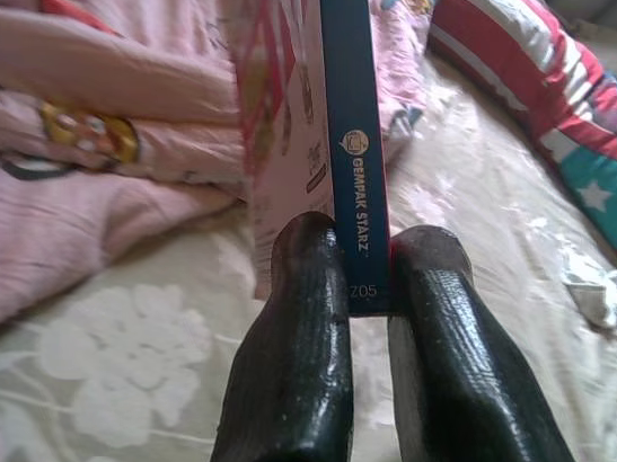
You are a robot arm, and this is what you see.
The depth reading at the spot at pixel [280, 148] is 0.15 meters.
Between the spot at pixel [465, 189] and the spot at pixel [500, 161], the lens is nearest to the spot at pixel [465, 189].
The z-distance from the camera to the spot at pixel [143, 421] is 0.31 meters.
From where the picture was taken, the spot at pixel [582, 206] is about 0.93 meters away.
